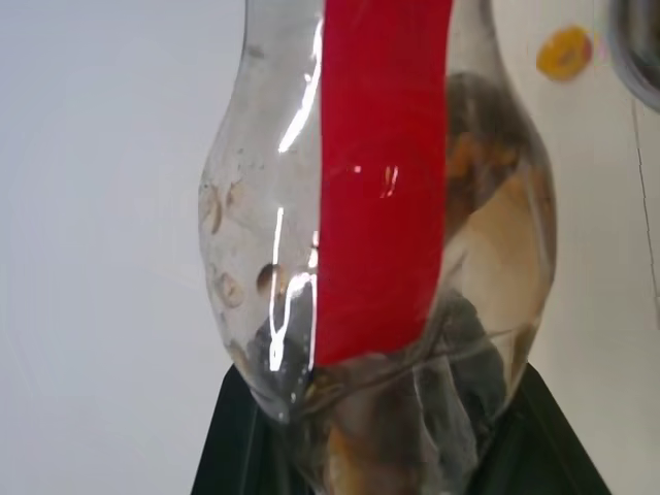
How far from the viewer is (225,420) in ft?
0.22

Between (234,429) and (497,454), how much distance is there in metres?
0.04

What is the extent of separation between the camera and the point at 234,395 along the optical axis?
0.225 feet

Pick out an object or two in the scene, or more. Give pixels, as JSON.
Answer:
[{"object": "red strip", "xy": [382, 175]}]

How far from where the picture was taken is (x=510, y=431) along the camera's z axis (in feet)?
0.23

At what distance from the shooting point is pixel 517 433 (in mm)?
68

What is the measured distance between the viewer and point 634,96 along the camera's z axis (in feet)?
0.79

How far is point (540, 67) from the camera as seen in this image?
11.51 inches

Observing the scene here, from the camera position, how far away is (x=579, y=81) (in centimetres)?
27.1

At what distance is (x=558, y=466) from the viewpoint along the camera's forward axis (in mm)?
62

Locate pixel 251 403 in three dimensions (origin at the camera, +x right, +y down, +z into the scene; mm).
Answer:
(-13, 25, 66)

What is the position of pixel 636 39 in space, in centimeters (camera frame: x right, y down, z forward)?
(18.5, -12.5, 24.4)
